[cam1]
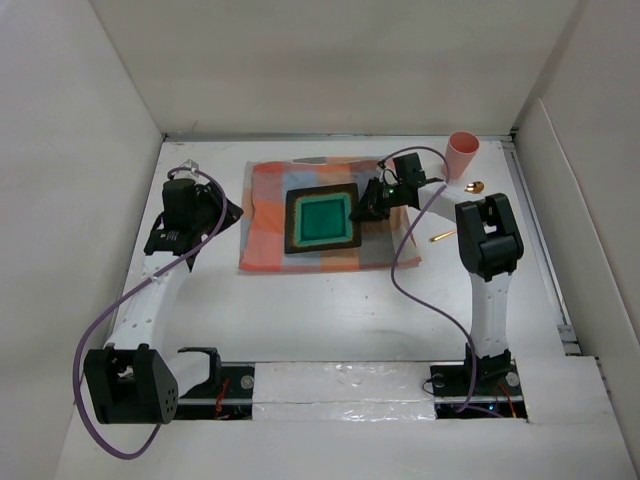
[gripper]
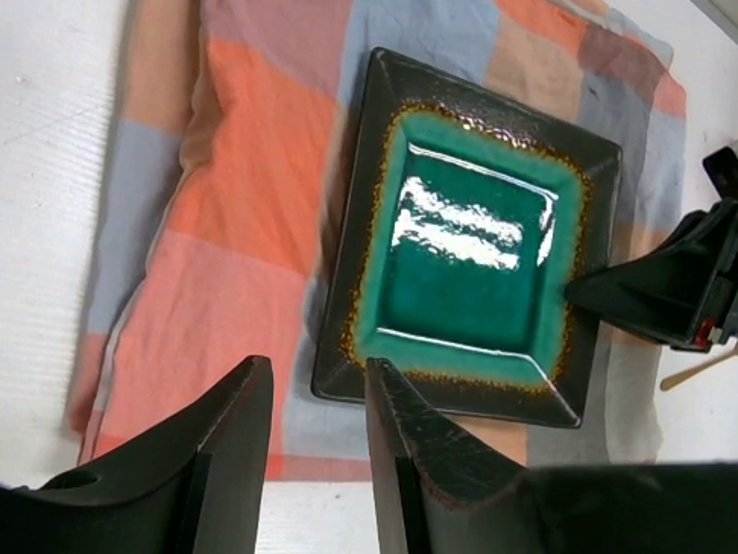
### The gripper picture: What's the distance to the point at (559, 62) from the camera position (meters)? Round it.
Depth: 0.46m.

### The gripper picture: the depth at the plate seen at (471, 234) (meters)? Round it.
I'd estimate 0.40m.

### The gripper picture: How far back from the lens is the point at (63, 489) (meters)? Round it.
It's 0.06m away.

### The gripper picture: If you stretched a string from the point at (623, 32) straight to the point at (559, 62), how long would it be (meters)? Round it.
Roughly 0.10m.

